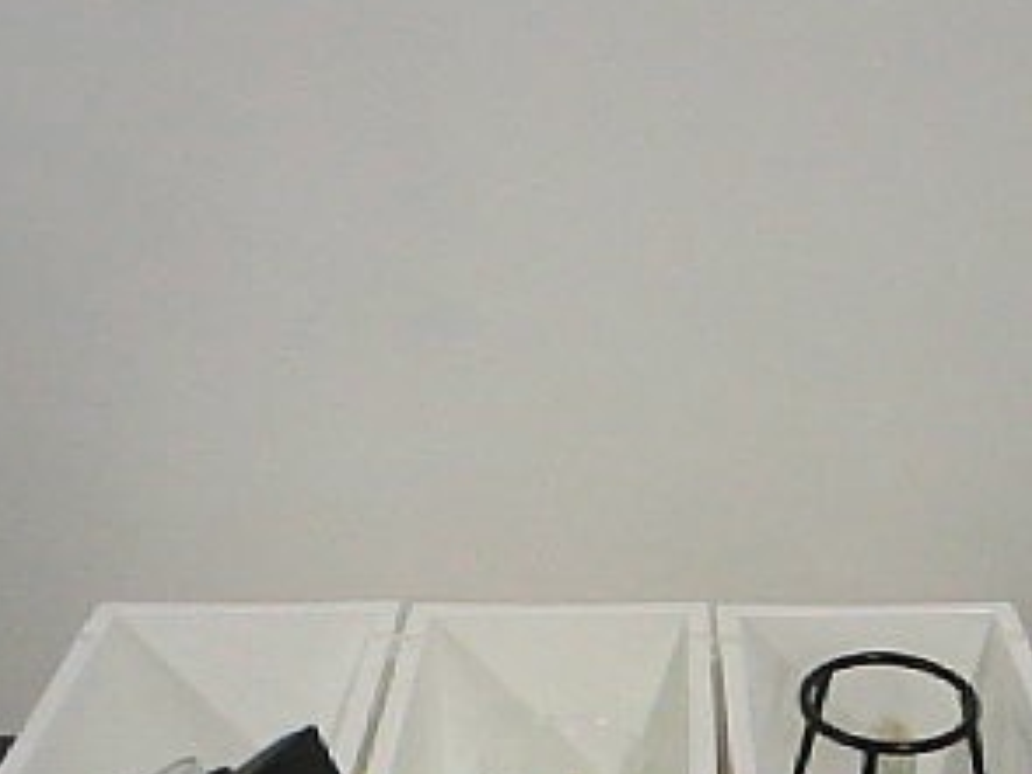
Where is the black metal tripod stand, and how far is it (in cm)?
(813, 691), 88.7 cm
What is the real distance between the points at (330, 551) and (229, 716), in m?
0.104
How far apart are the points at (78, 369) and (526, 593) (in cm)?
26.2
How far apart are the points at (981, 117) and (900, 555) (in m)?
0.238
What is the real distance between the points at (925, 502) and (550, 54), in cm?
30.5
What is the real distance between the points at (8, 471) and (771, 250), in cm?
42.4
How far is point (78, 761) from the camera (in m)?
0.813
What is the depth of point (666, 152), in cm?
85.3
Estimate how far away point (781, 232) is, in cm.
87.1
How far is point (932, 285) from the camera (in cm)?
87.9
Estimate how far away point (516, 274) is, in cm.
87.7
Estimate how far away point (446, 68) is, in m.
0.834
